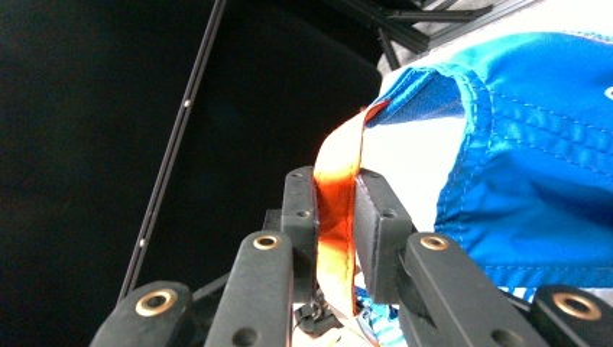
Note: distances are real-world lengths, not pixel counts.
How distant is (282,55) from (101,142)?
781mm

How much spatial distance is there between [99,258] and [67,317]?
21.4 cm

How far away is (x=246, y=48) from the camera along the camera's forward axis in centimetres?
129.3

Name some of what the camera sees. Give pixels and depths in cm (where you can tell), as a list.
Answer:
- orange strap (333, 210): 12.0 cm
- blue fabric (521, 166)

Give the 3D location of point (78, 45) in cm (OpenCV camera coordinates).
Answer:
(-76.1, -42.8, 104.4)

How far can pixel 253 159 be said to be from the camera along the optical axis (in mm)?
1320

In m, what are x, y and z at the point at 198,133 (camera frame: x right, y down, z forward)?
(-0.416, -0.153, 1.219)

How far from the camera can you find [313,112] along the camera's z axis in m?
1.433

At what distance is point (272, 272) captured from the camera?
0.066 metres

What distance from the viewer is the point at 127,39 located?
1.103 metres

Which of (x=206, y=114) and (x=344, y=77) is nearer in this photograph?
(x=206, y=114)

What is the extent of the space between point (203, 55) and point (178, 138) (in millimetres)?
333

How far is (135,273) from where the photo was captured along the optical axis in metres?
1.120

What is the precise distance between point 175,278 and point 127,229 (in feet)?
0.845

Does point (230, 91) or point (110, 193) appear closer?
point (110, 193)

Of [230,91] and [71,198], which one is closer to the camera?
[71,198]

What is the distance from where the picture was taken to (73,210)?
41.56 inches

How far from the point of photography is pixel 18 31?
97.8 cm
